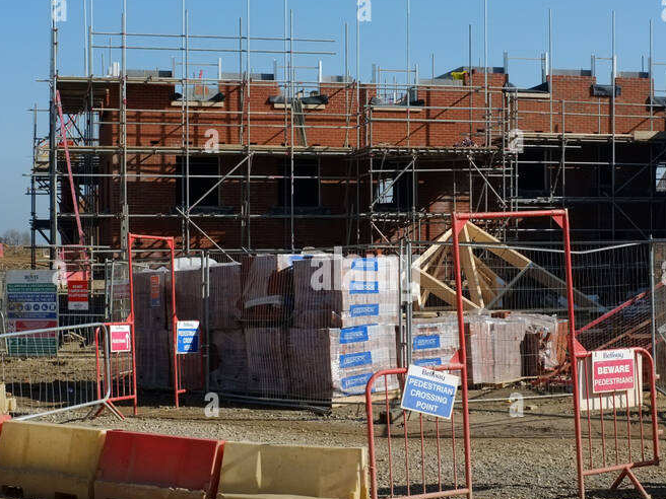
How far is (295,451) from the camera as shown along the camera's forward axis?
10185 mm

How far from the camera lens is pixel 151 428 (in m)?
15.7

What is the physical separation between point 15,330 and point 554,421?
1586 cm

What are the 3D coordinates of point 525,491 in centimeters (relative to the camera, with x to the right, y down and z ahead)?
(194, 243, 1140)

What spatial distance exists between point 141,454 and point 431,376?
2909 millimetres

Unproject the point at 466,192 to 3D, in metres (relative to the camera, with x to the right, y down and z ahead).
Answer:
(3.95, -1.69, 34.08)

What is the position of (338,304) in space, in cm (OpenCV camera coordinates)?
(9, 85, 1764)

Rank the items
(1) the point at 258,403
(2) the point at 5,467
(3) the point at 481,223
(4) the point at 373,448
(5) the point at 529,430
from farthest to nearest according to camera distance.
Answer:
(3) the point at 481,223 → (1) the point at 258,403 → (5) the point at 529,430 → (2) the point at 5,467 → (4) the point at 373,448

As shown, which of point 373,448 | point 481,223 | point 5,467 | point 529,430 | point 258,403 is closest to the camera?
point 373,448

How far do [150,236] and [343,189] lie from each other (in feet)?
22.9

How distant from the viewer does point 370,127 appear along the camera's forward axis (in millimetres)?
32420

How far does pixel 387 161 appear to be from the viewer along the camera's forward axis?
33885 millimetres

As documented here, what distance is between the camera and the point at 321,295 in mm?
17815

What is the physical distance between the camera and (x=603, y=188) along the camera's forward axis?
36.2 meters

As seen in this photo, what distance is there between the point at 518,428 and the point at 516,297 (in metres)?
8.78

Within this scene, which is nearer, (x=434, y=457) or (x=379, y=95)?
(x=434, y=457)

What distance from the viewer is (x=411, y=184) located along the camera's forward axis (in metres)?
34.1

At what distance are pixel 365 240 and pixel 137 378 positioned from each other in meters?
14.6

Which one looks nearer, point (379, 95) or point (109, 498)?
point (109, 498)

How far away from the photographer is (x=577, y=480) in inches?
455

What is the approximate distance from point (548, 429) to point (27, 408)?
840 cm

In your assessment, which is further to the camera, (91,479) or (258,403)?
(258,403)

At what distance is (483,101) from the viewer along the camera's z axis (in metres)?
35.0
